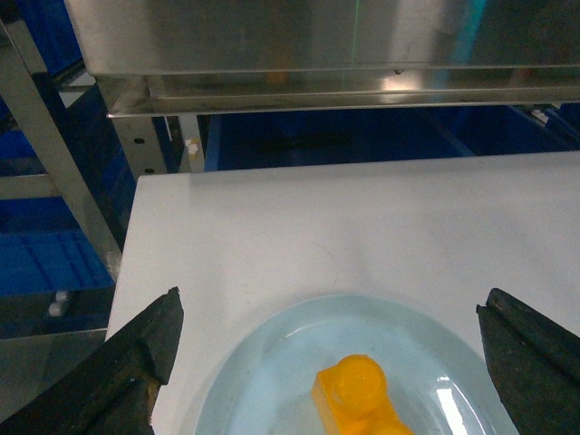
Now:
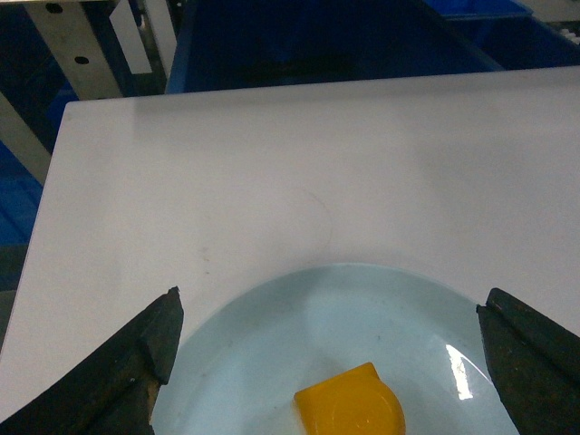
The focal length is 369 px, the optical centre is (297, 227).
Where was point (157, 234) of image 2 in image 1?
[210, 273]
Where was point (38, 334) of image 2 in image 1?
hidden
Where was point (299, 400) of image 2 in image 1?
[321, 375]
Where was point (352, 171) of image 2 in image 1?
[354, 230]
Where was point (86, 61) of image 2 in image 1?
[143, 141]
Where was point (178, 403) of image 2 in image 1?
[231, 391]
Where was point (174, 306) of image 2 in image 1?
on the gripper
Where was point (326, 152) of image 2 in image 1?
[335, 216]
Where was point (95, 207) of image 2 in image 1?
[163, 252]
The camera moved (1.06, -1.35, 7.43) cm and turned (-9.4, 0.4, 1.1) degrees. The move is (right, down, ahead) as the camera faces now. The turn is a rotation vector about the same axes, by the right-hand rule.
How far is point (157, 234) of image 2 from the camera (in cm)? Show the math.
Same point in image 1: (210, 273)
Lens distortion: small
Without the rotation = (210, 273) rotated by (9.4, -0.4, -1.1) degrees = (208, 214)
Shift in x = 208 - 157 = 51 px
Pixels from centre = 208 - 297 = -89 px
Depth = (focal length * move right - pixels from centre * move ahead) / shift = (369 * 1.06 - (-89) * 7.43) / 51 = (391.14 - (-661.27)) / 51 = 1052.41 / 51 = 20.6 cm
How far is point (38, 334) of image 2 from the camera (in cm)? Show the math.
Same point in image 1: hidden, so can't triangulate
Estimated depth ≈ 17.6 cm
